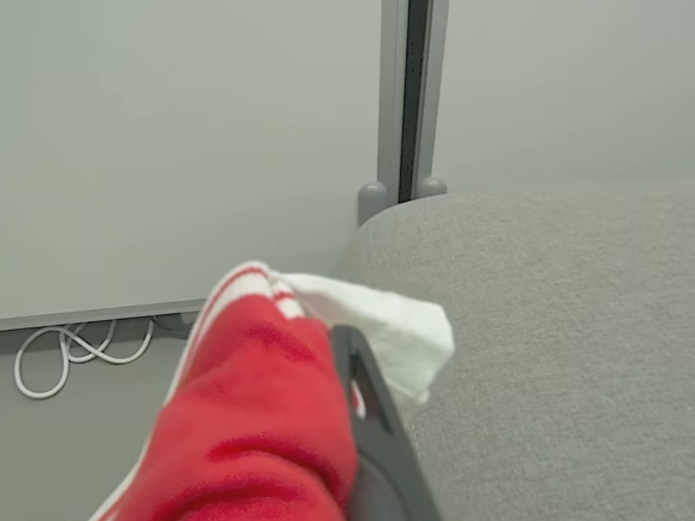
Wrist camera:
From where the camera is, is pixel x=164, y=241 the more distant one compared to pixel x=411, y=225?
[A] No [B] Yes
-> B
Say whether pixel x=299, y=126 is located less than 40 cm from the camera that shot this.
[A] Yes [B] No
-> B
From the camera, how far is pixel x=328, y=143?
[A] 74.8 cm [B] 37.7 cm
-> A
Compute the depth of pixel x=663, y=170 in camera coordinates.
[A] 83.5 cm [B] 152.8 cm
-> A
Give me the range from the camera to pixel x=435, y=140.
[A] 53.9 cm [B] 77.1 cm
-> B
